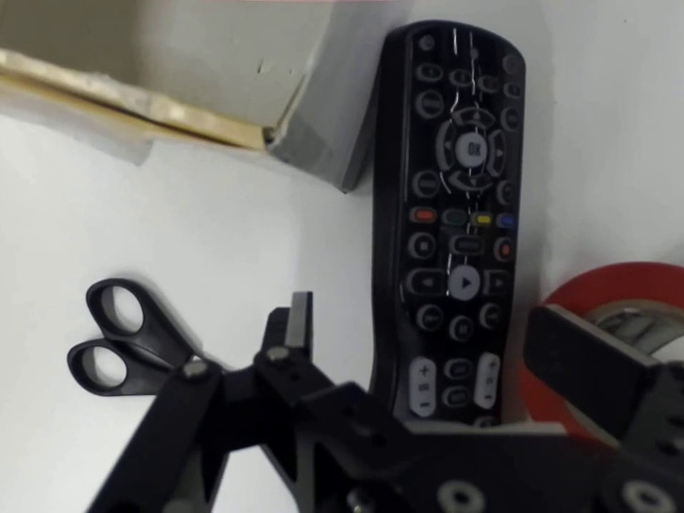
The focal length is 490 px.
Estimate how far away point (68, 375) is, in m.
0.222
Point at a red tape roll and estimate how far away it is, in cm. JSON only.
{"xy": [641, 282], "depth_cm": 14.9}
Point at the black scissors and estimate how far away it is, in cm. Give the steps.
Position in the image: (153, 356)
Opposite edges: (79, 383), (160, 304)
Size in pixels = sqrt((160 - 79)**2 + (383 - 304)**2) = 113 px
Physical size ~ 5.1 cm
Distance from the camera = focal length * physical size / size in pixels = 490 * 5.1 / 113 = 22.1 cm
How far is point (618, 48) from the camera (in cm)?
16.8
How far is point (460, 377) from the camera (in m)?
0.153
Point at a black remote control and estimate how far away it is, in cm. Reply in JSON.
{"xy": [460, 236], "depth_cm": 14.8}
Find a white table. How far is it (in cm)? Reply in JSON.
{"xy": [3, 228], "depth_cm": 22.7}
